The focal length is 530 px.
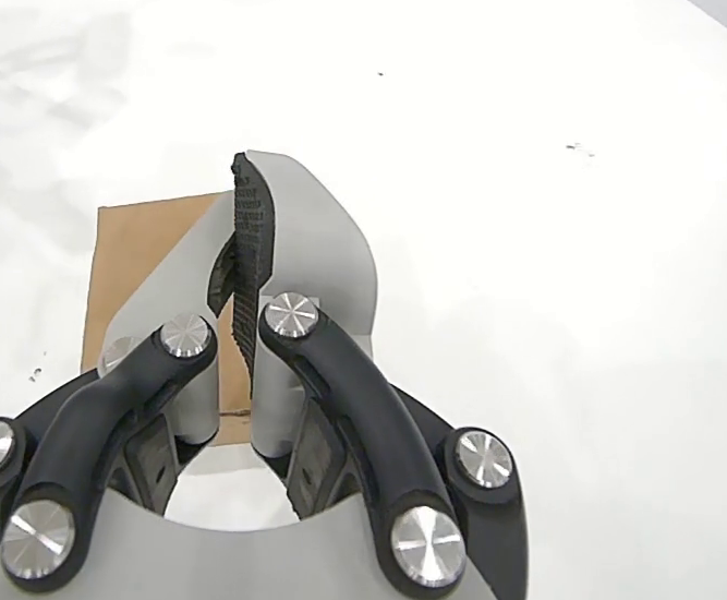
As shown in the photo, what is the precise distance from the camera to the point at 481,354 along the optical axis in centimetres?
25.9

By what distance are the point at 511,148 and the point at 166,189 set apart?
0.19m

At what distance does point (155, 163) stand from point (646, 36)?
30.4cm

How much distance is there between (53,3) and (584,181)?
0.38 meters

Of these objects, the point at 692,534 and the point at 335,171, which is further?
the point at 335,171

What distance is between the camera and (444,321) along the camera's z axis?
264mm

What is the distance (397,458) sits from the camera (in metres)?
0.08

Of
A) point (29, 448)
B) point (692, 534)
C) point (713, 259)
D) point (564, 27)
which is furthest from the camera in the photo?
point (564, 27)

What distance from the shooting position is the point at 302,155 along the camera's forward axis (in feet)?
0.95

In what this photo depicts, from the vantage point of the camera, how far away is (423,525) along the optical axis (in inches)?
2.74

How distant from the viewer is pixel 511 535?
8.0 centimetres

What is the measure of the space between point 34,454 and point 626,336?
0.25 meters

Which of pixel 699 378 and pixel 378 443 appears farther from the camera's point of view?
pixel 699 378

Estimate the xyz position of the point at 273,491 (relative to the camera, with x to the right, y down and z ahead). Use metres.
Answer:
(-0.040, 0.080, 0.237)

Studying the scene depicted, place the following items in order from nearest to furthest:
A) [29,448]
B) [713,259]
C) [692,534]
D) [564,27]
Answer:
[29,448] < [692,534] < [713,259] < [564,27]

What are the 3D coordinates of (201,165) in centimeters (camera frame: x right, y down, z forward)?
(-9.3, -7.2, 28.7)

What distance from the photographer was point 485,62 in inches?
12.40

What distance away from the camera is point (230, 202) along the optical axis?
0.11 meters

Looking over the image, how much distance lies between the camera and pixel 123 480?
0.244 feet

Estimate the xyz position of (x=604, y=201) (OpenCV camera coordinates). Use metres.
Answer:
(0.119, -0.048, 0.286)

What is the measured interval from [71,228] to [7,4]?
22.2cm

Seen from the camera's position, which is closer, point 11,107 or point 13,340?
point 13,340

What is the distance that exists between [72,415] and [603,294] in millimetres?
249
